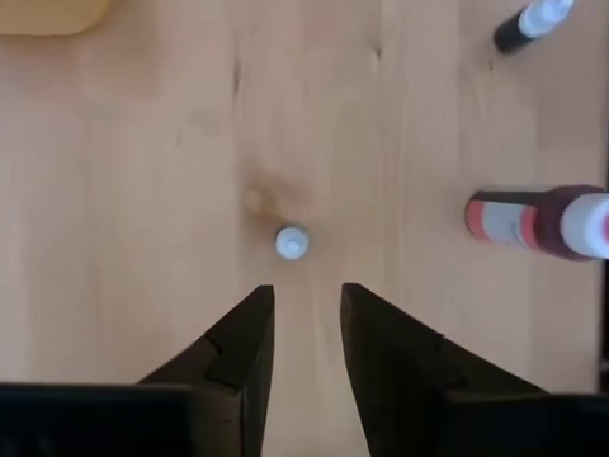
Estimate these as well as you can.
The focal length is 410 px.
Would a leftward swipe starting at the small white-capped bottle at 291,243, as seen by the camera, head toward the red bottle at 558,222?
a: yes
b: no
b

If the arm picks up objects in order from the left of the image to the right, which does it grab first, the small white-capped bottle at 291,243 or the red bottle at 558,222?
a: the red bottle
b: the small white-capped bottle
b

